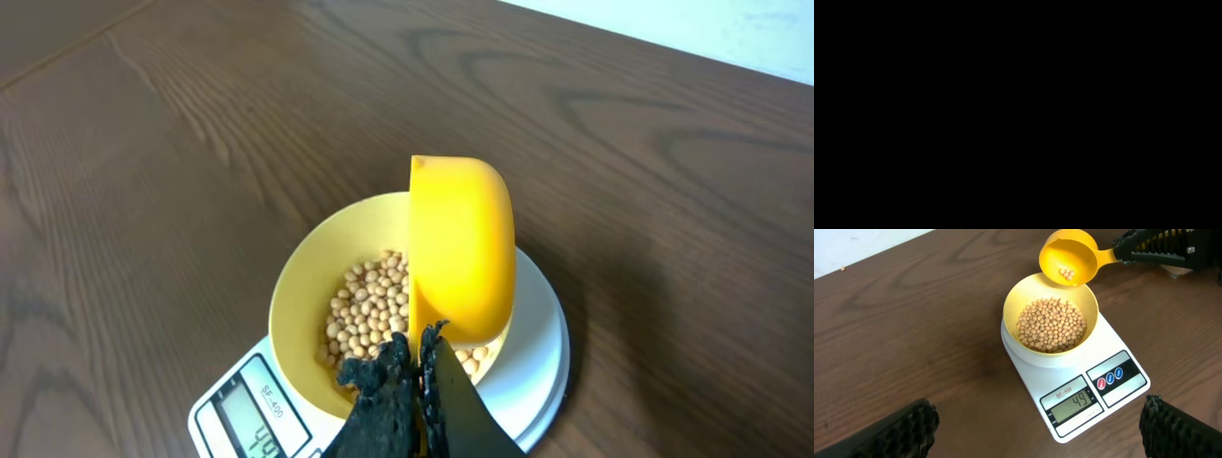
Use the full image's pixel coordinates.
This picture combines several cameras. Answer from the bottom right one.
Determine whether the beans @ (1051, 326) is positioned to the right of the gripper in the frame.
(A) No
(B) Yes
(B) Yes
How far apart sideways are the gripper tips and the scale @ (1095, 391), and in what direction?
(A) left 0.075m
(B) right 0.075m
(B) right 0.075m
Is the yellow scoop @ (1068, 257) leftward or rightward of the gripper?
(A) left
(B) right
(B) right
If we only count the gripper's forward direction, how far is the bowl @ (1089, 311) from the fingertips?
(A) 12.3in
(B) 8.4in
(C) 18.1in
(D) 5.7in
(B) 8.4in
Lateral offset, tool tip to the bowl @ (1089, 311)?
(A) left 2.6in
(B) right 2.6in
(B) right 2.6in
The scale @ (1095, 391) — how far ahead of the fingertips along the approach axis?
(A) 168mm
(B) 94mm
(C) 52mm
(A) 168mm
